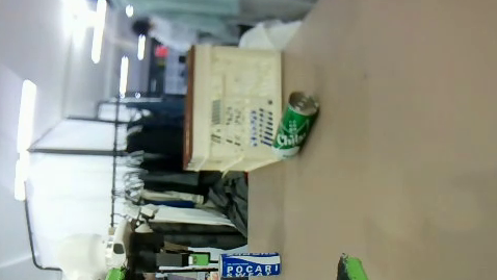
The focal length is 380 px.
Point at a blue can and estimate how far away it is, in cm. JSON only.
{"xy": [234, 264], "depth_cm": 79.4}
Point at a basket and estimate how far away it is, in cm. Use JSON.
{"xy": [236, 86], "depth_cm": 81.1}
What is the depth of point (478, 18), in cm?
24.8
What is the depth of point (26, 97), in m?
3.030
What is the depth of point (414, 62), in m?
0.347
